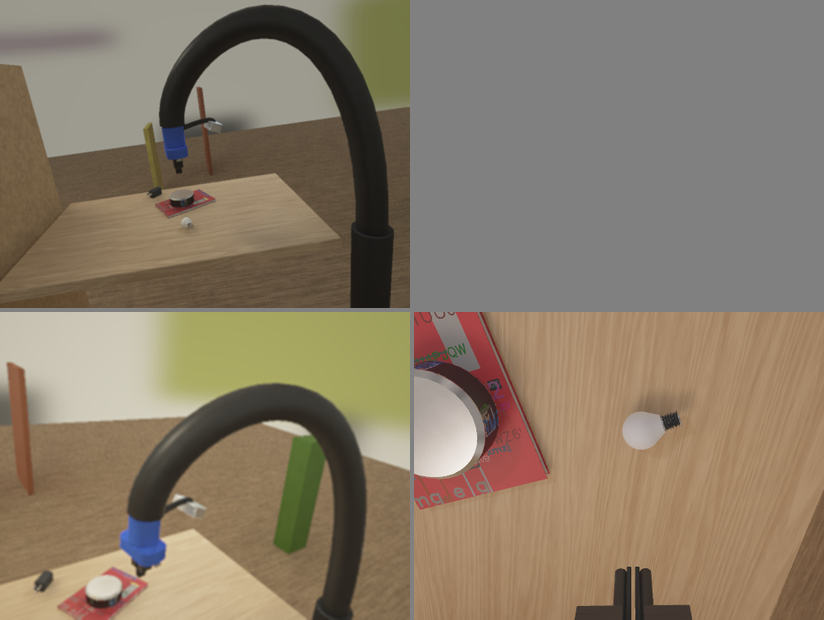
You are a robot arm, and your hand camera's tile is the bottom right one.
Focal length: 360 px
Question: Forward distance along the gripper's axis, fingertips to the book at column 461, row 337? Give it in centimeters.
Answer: 16.5 cm or so.

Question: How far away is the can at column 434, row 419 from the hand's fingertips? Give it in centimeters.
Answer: Around 19.1 cm, I'd say.

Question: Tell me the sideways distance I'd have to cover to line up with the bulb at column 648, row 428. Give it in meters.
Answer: It comes to 0.012 m right.

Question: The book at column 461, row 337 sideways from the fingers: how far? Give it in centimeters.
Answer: Estimate: 12.5 cm left.

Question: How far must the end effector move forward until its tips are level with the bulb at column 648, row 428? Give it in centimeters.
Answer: That'd be 14.3 cm.

